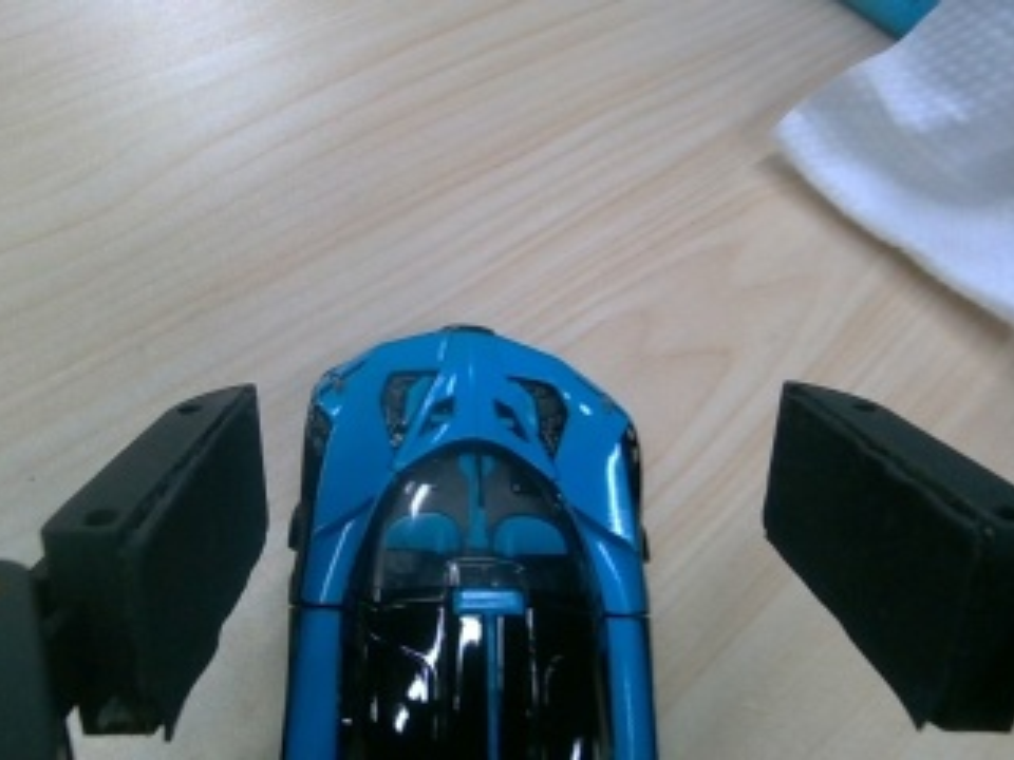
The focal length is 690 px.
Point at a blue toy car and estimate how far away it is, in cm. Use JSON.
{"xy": [470, 641], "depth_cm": 11.1}
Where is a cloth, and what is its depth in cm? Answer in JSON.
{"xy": [955, 140], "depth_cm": 18.5}
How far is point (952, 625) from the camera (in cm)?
6.4
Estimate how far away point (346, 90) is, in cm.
20.3
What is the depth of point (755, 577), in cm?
15.4
